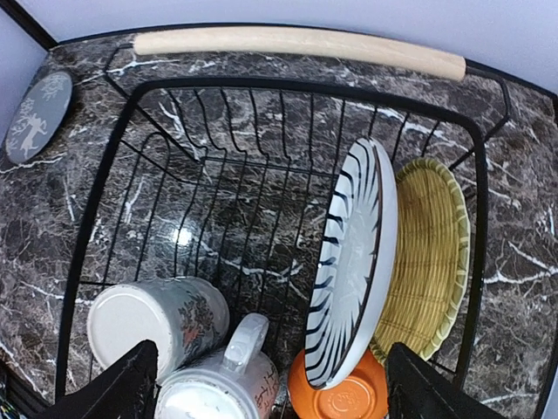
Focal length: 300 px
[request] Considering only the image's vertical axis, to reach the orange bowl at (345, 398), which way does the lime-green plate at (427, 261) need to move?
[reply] Down.
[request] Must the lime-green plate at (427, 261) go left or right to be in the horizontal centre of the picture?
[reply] Left.
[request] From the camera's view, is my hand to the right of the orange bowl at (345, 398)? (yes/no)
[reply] No.
